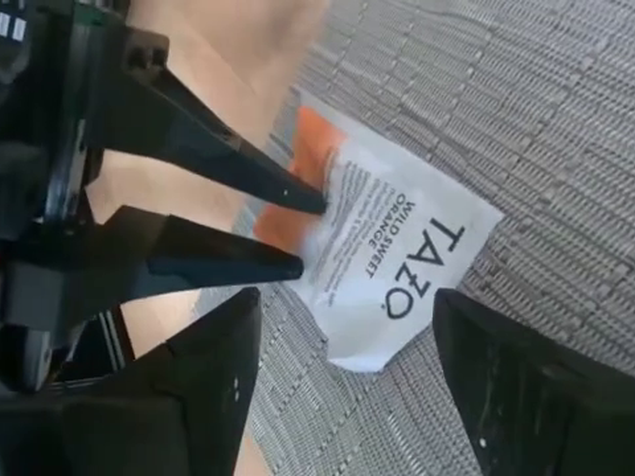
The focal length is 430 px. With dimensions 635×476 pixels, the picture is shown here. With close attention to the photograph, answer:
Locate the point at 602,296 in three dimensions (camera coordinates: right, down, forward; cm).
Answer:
(5.6, 1.1, 8.4)

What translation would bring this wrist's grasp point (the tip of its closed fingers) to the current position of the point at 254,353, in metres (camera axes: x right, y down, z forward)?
(-0.024, 0.006, -0.016)

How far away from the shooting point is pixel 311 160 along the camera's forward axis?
154mm

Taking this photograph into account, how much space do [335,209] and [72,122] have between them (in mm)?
81

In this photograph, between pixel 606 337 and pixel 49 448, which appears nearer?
pixel 49 448

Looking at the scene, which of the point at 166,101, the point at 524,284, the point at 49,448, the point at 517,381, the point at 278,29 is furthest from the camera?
the point at 278,29

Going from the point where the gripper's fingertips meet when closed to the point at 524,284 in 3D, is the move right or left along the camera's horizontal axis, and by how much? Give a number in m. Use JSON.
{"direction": "right", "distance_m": 0.035}

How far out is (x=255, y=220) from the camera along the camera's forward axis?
0.179 m

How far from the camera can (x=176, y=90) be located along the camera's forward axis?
124 mm

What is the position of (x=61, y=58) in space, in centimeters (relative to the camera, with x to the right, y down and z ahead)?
(-6.7, -4.7, 11.1)

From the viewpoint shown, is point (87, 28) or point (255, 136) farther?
point (255, 136)

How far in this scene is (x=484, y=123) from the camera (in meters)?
0.104

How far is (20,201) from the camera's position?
113mm

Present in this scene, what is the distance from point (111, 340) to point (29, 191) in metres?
0.195

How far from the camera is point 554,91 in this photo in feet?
0.304

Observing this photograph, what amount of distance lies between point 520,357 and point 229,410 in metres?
0.051

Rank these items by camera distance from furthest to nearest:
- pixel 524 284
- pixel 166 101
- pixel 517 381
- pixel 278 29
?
1. pixel 278 29
2. pixel 166 101
3. pixel 524 284
4. pixel 517 381

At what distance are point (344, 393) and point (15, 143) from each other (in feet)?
0.376

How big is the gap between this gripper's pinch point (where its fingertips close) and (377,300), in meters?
0.019

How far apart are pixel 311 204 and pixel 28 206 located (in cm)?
8.3

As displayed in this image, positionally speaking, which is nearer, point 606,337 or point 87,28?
point 606,337

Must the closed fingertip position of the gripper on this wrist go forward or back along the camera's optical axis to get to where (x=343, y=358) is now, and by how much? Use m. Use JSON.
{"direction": "forward", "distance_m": 0.025}

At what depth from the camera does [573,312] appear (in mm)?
87

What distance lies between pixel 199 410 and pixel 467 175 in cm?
8.2

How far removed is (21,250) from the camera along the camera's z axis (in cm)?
11.9

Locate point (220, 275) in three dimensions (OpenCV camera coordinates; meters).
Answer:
(-0.032, 0.012, 0.141)

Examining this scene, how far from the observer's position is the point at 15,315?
12.2cm
